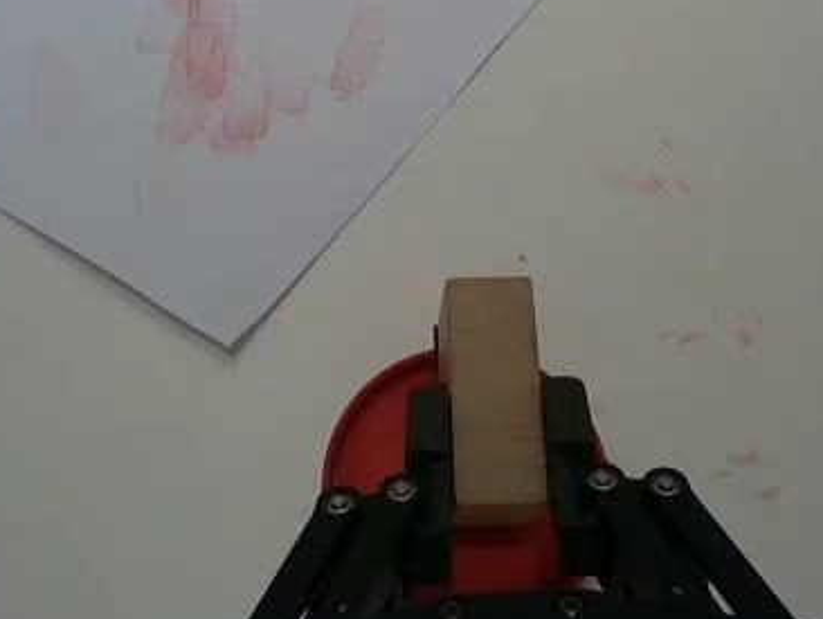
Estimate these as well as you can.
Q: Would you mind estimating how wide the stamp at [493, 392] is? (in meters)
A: 0.017 m or so.
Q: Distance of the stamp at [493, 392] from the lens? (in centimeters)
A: It's roughly 16.5 cm from the lens.
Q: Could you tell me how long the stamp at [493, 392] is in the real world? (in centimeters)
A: Looks like 4.6 cm.
